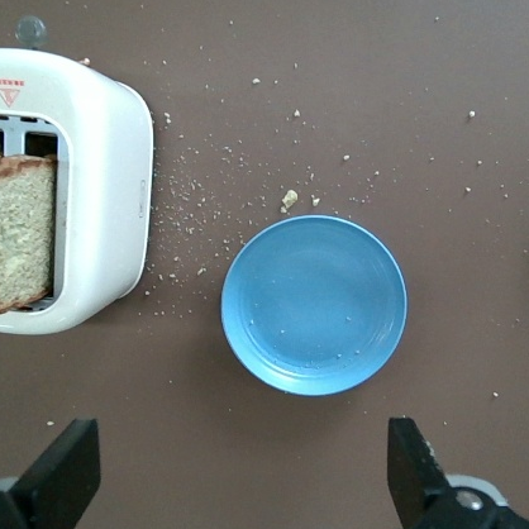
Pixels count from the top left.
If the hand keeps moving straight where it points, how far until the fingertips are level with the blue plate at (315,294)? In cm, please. 37.5 cm
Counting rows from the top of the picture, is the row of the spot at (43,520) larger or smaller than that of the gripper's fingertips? Larger
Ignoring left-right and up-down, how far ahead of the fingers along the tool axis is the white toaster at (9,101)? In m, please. 0.209 m
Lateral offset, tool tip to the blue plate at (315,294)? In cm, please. Right 5.3 cm
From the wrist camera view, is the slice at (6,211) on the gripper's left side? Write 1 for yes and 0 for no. 1
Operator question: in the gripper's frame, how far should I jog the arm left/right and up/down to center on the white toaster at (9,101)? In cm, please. Left 18.8 cm and up 14.9 cm
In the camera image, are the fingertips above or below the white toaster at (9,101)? Below
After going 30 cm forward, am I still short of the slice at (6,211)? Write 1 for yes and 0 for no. 0
